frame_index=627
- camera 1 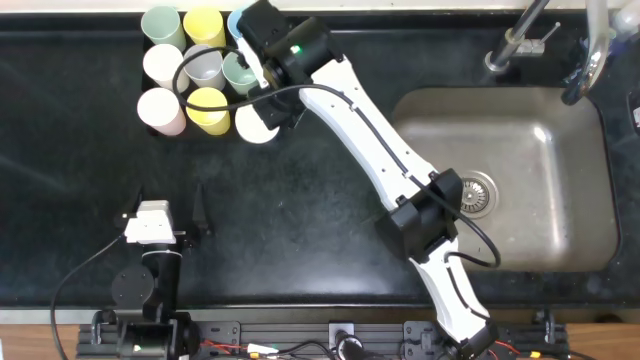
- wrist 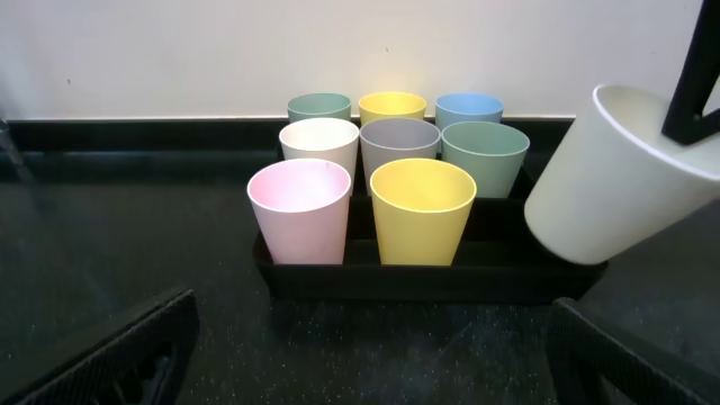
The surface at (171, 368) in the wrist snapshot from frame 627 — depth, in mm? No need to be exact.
86 millimetres.
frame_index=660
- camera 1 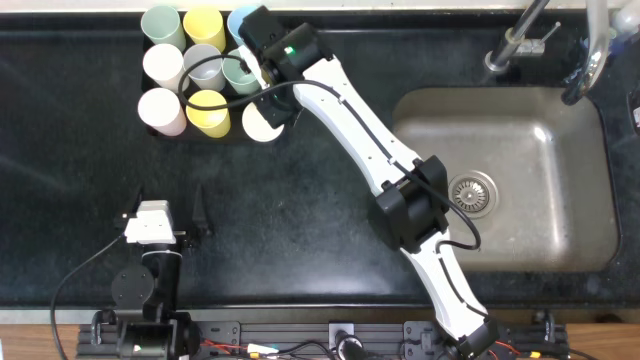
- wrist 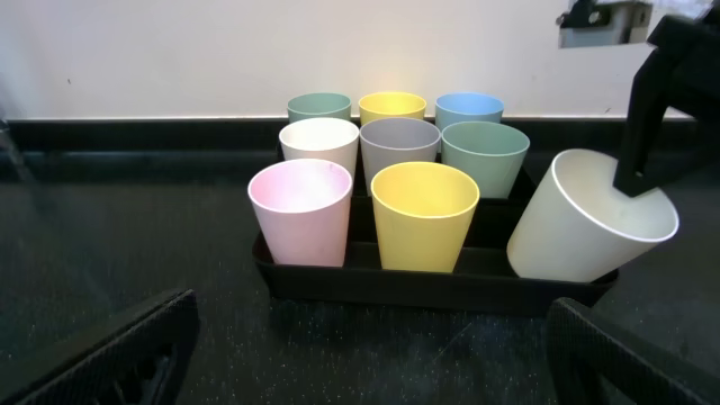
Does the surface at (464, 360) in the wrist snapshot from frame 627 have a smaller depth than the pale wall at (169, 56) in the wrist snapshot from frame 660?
Yes.
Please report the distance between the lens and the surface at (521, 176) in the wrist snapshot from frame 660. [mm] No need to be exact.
365 millimetres.
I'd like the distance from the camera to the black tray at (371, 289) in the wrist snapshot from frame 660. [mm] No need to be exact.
276 millimetres.
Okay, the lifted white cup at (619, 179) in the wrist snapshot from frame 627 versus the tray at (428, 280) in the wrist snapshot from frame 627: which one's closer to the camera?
The lifted white cup.
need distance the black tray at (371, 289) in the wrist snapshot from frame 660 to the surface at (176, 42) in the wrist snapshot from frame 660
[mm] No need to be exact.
422 millimetres.
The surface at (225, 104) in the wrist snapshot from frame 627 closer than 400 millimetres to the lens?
No.
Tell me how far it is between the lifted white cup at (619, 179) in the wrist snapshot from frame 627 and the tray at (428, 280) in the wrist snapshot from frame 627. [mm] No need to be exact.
135 millimetres.
